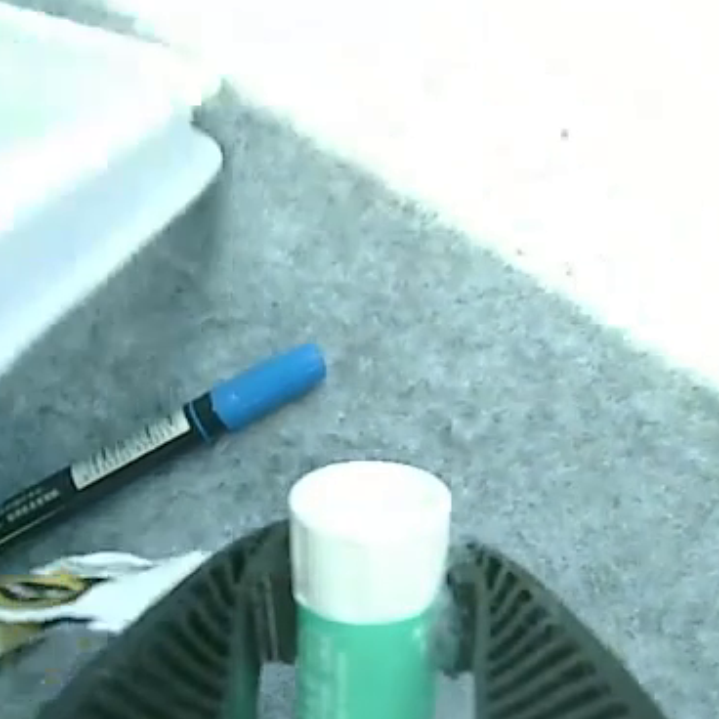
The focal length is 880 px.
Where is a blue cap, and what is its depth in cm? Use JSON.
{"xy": [282, 378], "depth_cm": 19.9}
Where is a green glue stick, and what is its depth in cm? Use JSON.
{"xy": [370, 522], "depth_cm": 11.0}
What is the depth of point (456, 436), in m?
0.209
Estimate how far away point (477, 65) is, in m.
0.209
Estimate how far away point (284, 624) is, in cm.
11.8
